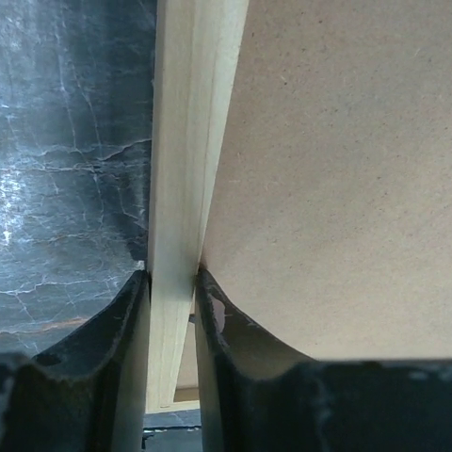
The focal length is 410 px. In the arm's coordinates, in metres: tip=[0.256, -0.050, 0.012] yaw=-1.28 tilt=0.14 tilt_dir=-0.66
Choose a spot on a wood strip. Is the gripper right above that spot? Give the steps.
Wood strip: at (199, 24)
Where the gripper would land: (171, 278)
Gap right in the image ≈ 0.007 m
Gap up in the image ≈ 0.087 m
Image right, in the arm's axes = (cos(yaw), sin(yaw)) = (cos(-1.28), sin(-1.28)) = (0.287, -0.958)
Image up, in the arm's axes = (-sin(yaw), cos(yaw)) = (0.958, 0.287)
Move = gap right * image right + gap up * image up = 0.007 * (0.287, -0.958) + 0.087 * (0.958, 0.287) = (0.085, 0.018) m
Target = tip + move = (0.256, -0.050) + (0.085, 0.018) = (0.341, -0.032) m
Distance to move = sqrt(0.085^2 + 0.018^2) = 0.087 m
Lined up (within 0.02 m)? 0.087 >= 0.02, so no
